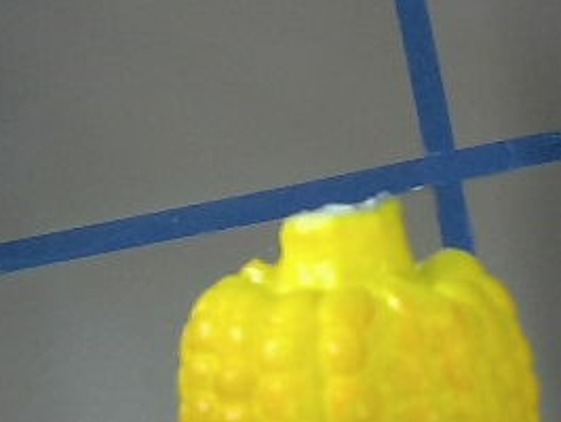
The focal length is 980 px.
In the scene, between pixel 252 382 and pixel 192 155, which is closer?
pixel 252 382

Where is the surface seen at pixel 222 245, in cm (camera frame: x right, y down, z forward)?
(-1.9, 1.1, 32.0)

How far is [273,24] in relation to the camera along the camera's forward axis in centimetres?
31.9

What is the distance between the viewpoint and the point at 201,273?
1.050ft

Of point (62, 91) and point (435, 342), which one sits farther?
point (62, 91)

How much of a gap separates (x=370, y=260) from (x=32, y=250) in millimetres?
210

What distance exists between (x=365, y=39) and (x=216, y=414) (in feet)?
0.677

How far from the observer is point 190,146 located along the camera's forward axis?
32.0 cm

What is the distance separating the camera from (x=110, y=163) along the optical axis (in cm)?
32.2

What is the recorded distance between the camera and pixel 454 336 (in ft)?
0.423

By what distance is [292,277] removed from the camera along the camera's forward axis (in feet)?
0.447

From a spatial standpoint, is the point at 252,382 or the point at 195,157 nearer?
the point at 252,382

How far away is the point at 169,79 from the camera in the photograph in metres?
0.321

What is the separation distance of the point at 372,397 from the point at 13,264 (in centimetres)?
22.3

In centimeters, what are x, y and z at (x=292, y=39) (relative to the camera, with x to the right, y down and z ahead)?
(0.4, -5.6, 31.8)

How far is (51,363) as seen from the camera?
1.059ft

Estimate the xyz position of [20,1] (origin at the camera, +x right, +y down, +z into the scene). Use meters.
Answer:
(-0.085, -0.069, 0.324)

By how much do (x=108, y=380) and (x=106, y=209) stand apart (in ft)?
0.184

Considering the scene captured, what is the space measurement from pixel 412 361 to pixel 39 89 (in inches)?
8.95

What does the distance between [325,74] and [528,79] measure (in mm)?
65

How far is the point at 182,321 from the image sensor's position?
0.320 m
